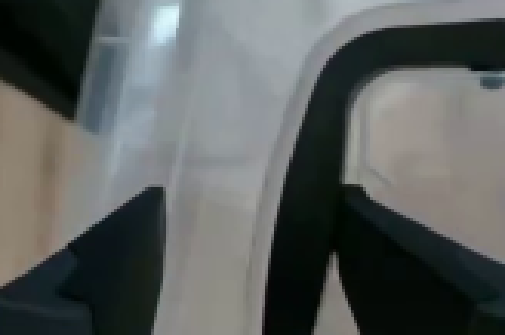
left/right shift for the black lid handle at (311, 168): right 0.010 metres
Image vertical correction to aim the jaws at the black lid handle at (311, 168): up
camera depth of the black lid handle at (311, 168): 0.093 metres
